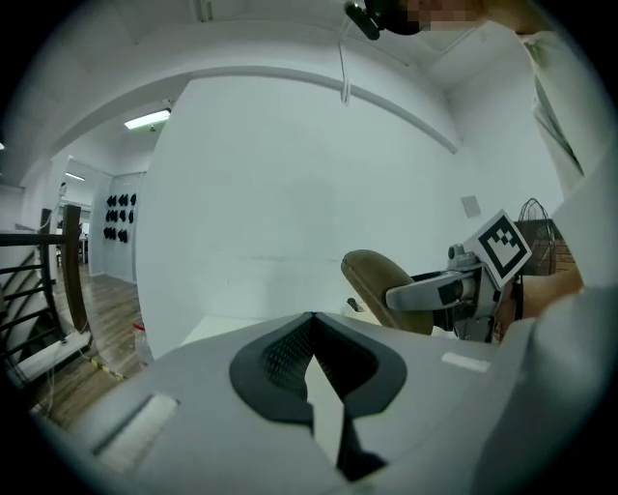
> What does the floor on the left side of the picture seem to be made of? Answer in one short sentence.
It looks like wood or wood-effect planks.
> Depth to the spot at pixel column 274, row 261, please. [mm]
594mm.
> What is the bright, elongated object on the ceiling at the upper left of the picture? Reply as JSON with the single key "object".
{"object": "ceiling light"}
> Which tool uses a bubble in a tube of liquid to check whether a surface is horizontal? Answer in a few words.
A spirit level
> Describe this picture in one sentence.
A fisheye view from a gripper shows its dark jaws in front of a large white wall, with a person holding another device at the right and a room with a wooden floor and a railing at the left.
